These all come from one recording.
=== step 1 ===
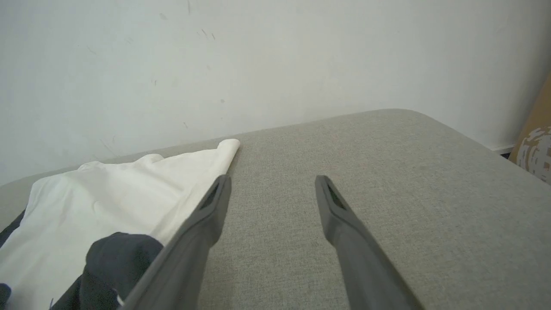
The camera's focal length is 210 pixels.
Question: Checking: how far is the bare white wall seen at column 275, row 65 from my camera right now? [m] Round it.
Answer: Its depth is about 0.53 metres.

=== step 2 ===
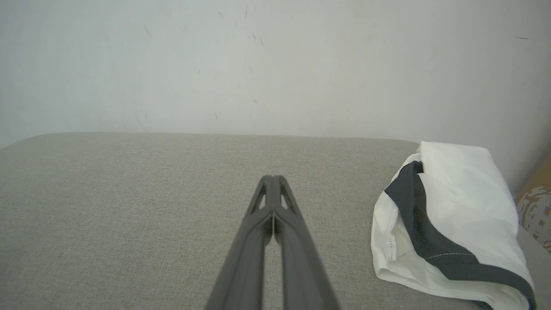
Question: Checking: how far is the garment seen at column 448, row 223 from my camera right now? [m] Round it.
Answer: I'd say 0.23 metres.

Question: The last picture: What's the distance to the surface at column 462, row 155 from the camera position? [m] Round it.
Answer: It's roughly 0.29 metres from the lens.

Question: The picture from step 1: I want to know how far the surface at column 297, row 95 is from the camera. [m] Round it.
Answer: I'd say 0.58 metres.

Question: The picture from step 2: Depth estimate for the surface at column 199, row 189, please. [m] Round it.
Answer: The surface at column 199, row 189 sits about 0.32 metres away.

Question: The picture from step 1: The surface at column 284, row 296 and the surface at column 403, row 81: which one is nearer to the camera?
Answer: The surface at column 284, row 296 sits closer.

